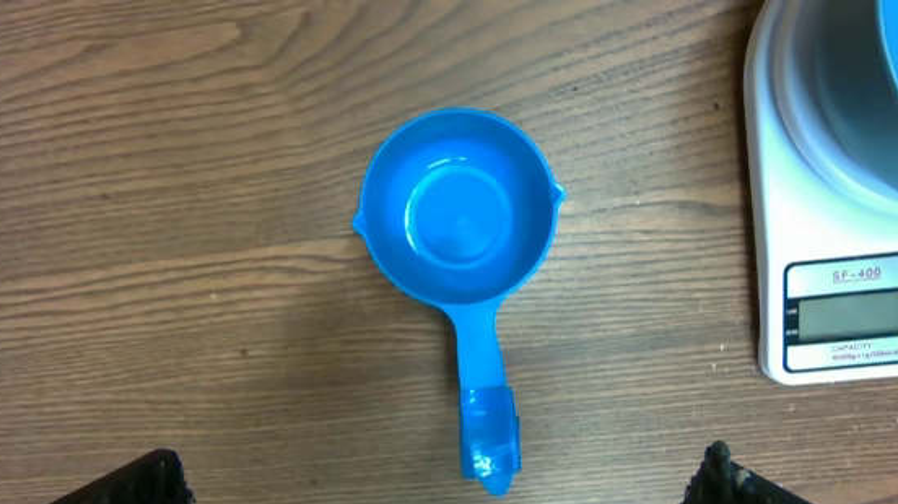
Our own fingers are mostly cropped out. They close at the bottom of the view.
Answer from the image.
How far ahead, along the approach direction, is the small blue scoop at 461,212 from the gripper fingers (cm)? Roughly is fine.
approximately 19 centimetres

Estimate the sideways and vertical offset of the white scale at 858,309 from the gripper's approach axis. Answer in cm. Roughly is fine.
right by 20 centimetres, down by 5 centimetres

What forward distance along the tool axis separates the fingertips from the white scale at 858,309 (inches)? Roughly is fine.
approximately 6 inches

